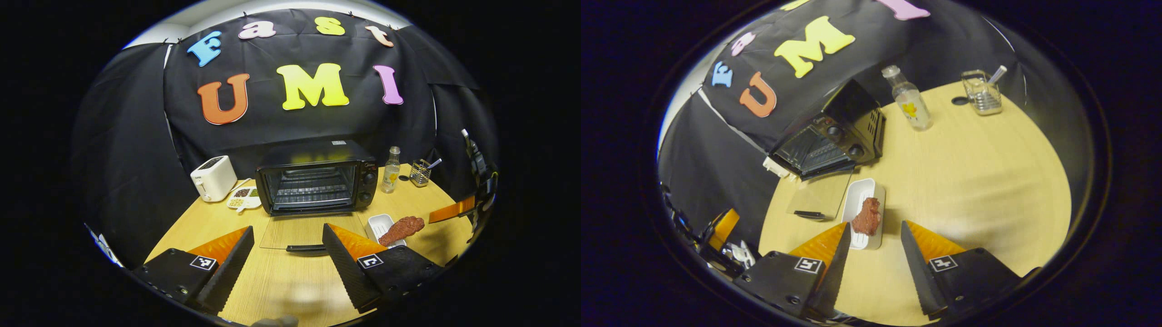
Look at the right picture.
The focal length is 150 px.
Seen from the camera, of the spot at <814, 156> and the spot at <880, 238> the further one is the spot at <814, 156>.
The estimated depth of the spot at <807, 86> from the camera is 57 cm.
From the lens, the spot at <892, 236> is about 23 cm away.
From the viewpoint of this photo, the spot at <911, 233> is 11 cm away.
